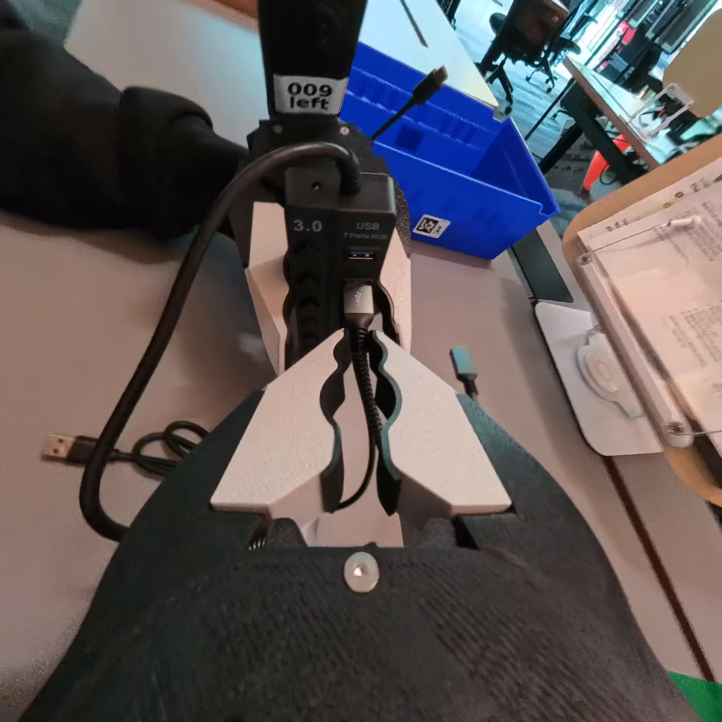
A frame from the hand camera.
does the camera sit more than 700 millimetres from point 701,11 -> yes
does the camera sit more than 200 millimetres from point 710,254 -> yes
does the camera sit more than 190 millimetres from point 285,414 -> no
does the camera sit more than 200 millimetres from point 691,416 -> yes
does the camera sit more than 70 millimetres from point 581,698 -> no
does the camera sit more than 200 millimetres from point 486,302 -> yes
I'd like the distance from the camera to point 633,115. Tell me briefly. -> It's roughly 1413 millimetres from the lens.
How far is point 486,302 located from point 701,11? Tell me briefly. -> Estimated: 2734 millimetres.
